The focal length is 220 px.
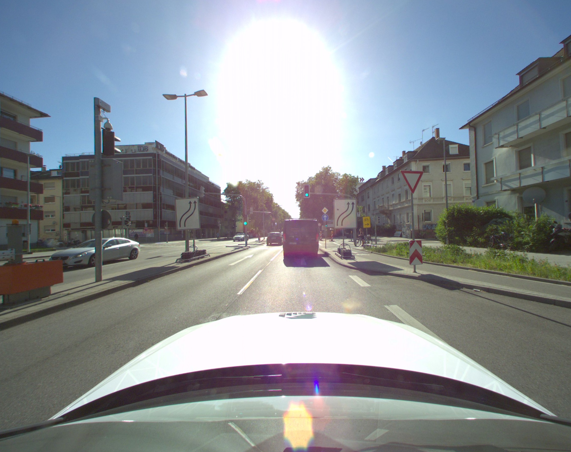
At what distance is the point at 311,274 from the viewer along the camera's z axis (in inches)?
296

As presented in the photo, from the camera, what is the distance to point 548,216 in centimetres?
1468

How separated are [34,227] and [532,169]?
143ft

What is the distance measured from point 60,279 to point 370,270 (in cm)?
864

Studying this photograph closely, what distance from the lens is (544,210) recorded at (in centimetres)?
1493

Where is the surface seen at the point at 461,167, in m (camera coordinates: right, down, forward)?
(25.87, -8.38, 31.91)

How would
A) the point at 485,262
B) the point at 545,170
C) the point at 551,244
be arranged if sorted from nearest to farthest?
the point at 485,262, the point at 551,244, the point at 545,170

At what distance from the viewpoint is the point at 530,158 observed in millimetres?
15915

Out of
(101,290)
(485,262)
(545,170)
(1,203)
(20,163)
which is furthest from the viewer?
(20,163)

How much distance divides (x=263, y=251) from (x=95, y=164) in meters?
11.4

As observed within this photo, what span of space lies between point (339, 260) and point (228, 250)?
9970mm

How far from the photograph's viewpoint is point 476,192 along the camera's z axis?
20857 millimetres

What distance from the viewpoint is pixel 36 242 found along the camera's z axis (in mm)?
24309

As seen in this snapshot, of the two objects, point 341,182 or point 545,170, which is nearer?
point 545,170

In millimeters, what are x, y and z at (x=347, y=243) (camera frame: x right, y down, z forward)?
(7991, 2193, 28599)

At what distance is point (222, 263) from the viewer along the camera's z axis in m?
10.9

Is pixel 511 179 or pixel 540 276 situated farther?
pixel 511 179

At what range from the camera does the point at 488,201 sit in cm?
1957

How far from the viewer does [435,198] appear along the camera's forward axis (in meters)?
32.3

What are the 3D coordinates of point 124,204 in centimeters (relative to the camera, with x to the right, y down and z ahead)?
(-3028, -407, 4386)

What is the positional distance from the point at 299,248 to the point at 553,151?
59.8 ft

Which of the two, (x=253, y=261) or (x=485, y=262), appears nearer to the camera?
(x=485, y=262)

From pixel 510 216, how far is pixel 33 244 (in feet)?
141
